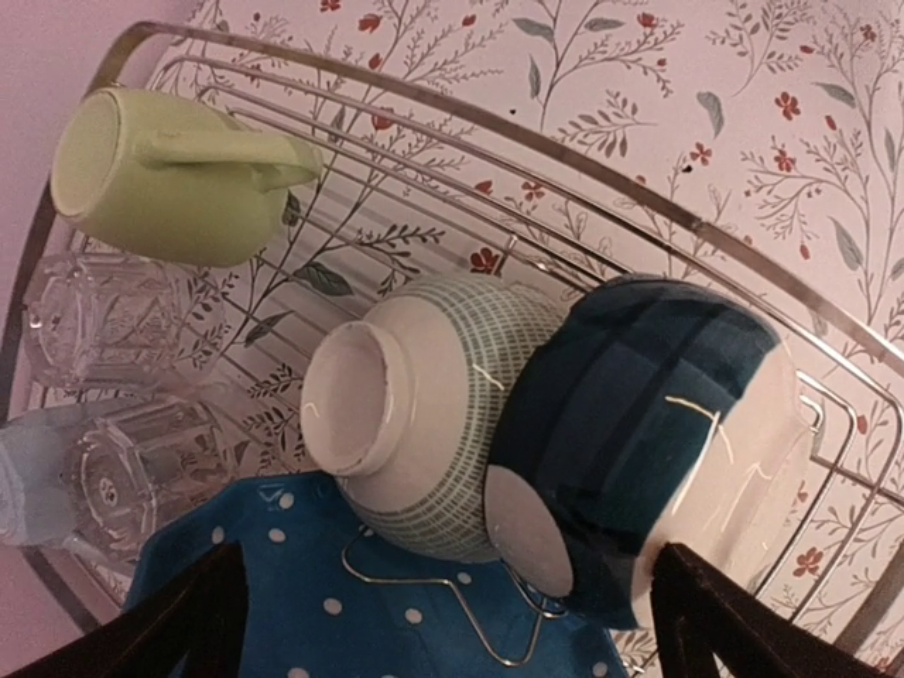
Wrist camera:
### Which way is the pale green mug at pixel 158,175 from the hand, and how far along each of the hand's axes (cm)? Count right and up and forward as positive.
(-11.3, 7.4, 10.5)

